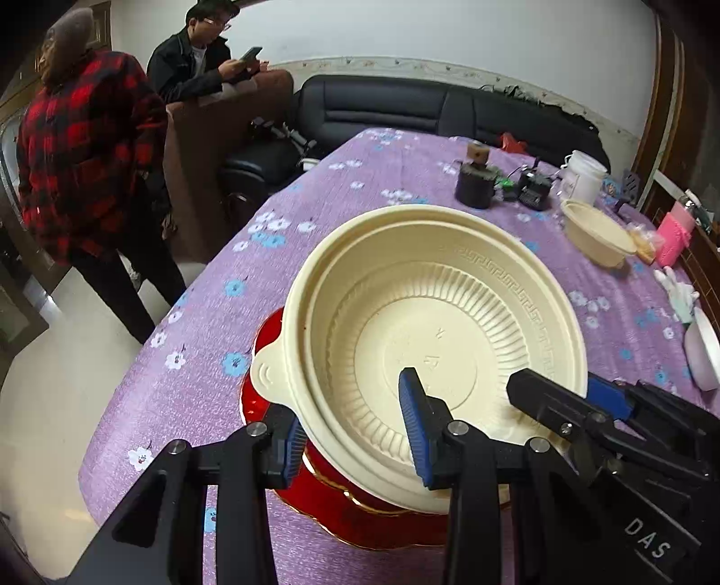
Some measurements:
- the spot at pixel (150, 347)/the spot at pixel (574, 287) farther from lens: The spot at pixel (574, 287).
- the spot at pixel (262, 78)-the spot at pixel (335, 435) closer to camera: The spot at pixel (335, 435).
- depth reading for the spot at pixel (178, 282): 1.005 metres.
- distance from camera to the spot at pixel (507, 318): 0.146 metres.
